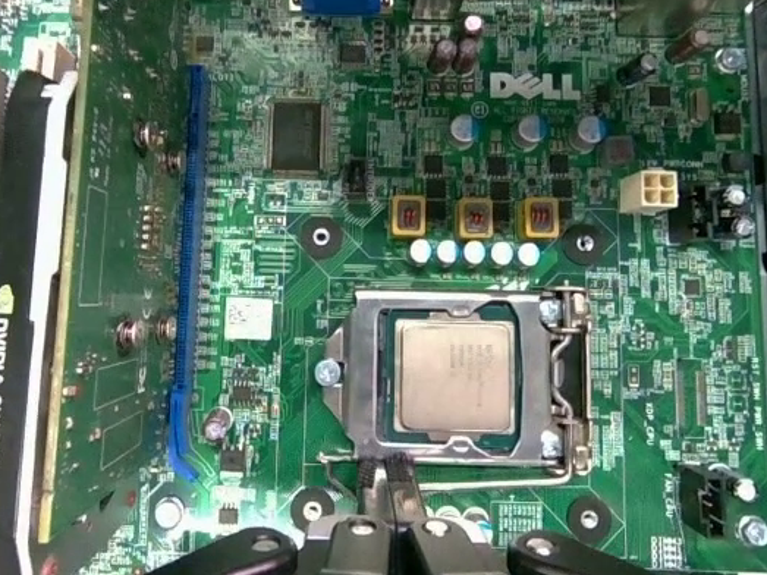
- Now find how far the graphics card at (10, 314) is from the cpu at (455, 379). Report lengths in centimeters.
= 10.9
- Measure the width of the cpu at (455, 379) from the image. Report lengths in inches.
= 1.2
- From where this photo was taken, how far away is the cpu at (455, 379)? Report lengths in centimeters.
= 15.6
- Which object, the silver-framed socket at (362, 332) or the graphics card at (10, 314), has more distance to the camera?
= silver-framed socket
